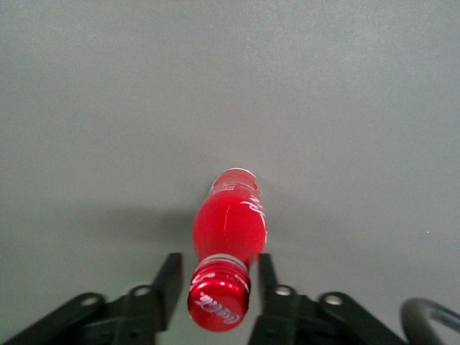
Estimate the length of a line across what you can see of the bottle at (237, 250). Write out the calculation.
True span ≈ 3.8 cm
Endpoints: (194, 247), (262, 252)
Apparent span = √((262 − 194)² + (252 − 247)²) = 68 px
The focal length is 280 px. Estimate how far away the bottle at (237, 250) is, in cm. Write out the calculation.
Depth = focal length × true span ÷ apparent span = 280 × 3.8 ÷ 68 = 15.6 cm
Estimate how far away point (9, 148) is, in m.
0.290
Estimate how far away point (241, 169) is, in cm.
28.8
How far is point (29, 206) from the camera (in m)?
0.302
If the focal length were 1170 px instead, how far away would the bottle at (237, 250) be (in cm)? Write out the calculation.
Depth = focal length × true span ÷ apparent span = 1170 × 3.8 ÷ 68 = 65.4 cm
